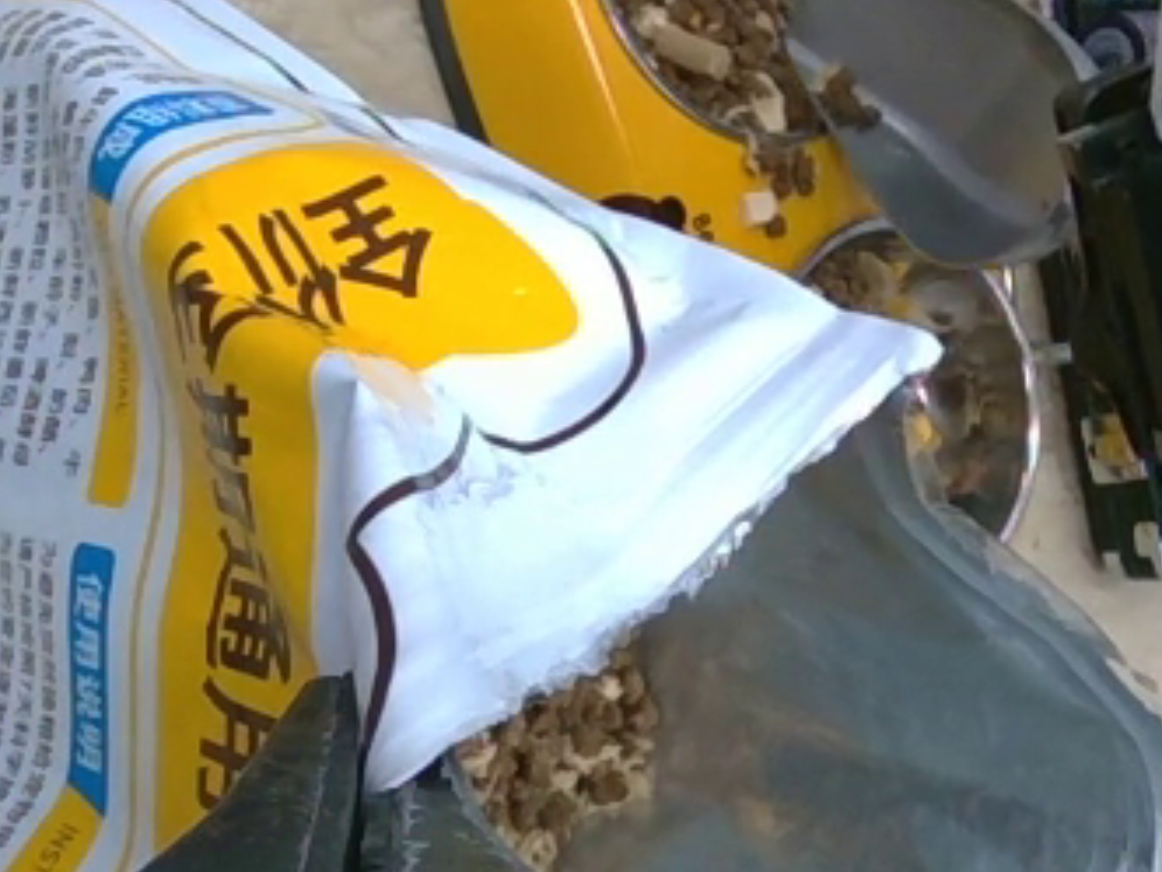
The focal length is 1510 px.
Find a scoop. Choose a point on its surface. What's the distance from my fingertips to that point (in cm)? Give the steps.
Where the fingertips would meet: pixel (372, 719), depth ≈ 14.8 cm
Scoop: pixel (960, 64), depth ≈ 50.7 cm
Forward = object depth - fingertip depth = 50.7 - 14.8 = 35.9 cm
Right of the fingertips ≈ 17.9 cm
Down from the fingertips ≈ -16.2 cm
Distance = √(forward² + right² + down²) = √(35.9² + 17.9² + (-16.2)²) = 43.3 cm
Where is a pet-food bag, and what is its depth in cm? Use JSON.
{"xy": [166, 404], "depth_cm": 17.7}
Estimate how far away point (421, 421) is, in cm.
15.5
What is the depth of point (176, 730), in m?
0.174
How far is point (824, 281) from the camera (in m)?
0.540
